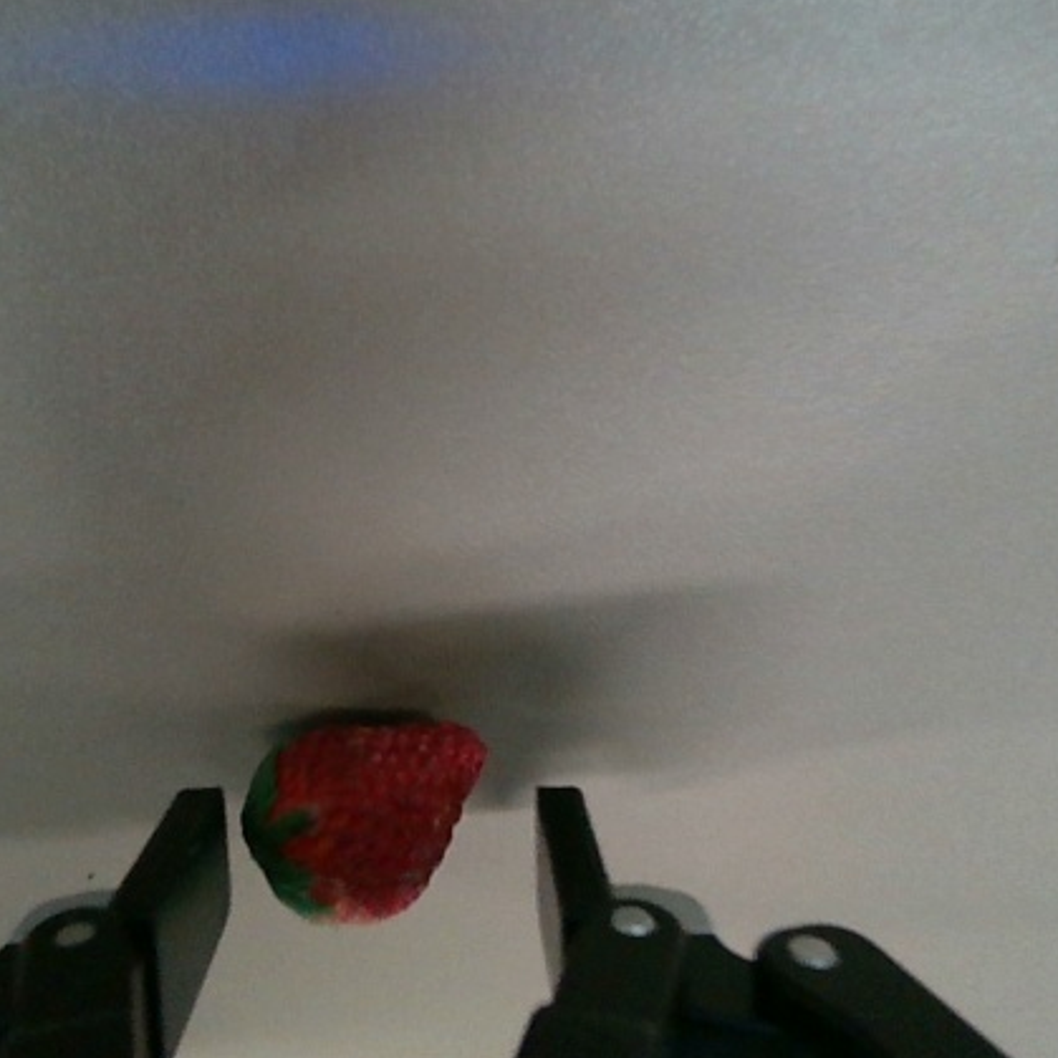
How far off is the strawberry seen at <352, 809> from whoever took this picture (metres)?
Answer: About 0.150 m.
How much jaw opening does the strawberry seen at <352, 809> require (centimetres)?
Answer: I'd put it at 3.4 cm.
